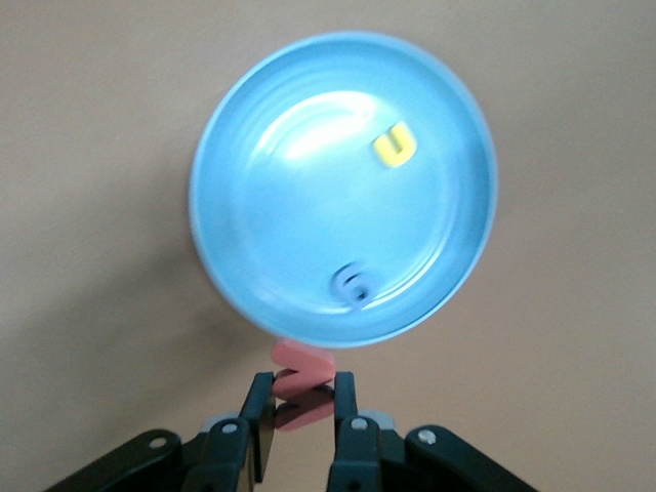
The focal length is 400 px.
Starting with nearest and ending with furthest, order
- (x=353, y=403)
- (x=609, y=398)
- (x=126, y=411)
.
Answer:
(x=353, y=403)
(x=126, y=411)
(x=609, y=398)

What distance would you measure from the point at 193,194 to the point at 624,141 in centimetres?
32.5

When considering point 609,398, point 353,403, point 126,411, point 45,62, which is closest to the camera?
point 353,403

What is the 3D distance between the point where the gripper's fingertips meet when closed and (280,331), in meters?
0.101

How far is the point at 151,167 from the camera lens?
0.809ft

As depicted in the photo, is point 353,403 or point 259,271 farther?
point 259,271

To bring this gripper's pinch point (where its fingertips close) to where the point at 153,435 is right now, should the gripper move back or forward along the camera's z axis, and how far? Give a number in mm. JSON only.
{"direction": "back", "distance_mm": 55}

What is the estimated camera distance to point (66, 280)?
25.1cm

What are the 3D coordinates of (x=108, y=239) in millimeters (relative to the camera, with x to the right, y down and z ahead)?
(-141, -5, 251)

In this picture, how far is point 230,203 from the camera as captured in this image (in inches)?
9.88

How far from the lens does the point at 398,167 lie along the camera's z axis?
0.273 meters

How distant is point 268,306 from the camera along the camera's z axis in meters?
0.264

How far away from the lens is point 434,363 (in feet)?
1.055

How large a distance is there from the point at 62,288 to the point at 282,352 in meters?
0.190

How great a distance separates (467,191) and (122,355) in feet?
0.865

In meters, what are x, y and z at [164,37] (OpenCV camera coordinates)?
(-0.098, -0.124, 0.232)

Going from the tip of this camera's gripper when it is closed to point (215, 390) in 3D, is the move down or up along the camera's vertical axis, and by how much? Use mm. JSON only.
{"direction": "down", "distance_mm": 45}

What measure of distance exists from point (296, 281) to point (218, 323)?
63 mm

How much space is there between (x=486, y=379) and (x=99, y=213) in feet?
1.051

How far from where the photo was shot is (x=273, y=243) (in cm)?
26.7

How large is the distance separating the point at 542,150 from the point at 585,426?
267mm

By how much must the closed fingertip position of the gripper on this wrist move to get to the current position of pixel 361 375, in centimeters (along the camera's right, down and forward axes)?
(3.5, 4.1, 14.7)

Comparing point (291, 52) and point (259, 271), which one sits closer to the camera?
point (291, 52)

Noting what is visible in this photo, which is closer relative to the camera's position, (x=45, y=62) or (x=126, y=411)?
(x=45, y=62)

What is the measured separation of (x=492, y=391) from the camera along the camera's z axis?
340mm

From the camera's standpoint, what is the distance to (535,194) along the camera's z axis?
0.304m

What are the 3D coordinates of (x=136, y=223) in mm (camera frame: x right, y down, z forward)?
(-124, -15, 252)
